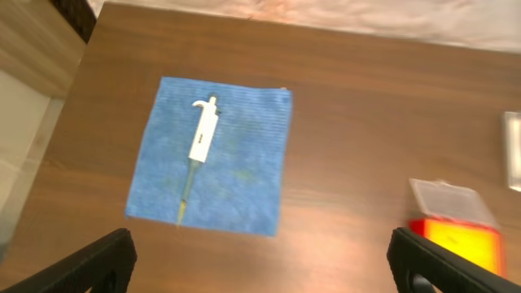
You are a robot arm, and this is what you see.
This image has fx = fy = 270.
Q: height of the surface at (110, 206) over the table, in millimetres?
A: It's 0 mm up.
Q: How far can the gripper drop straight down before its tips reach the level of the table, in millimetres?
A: The tips are 419 mm up.
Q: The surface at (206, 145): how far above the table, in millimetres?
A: Its height is 17 mm.
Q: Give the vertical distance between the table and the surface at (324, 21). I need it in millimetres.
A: It's 17 mm up.
